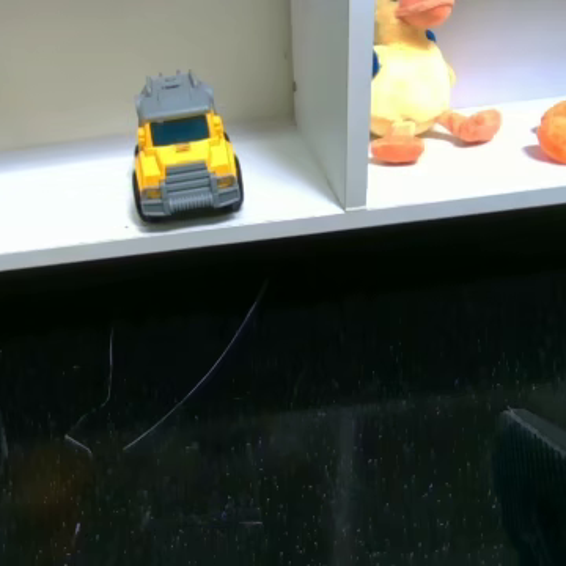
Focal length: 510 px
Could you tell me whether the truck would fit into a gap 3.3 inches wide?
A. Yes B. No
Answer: A. Yes
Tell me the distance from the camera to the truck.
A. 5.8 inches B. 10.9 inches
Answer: B. 10.9 inches
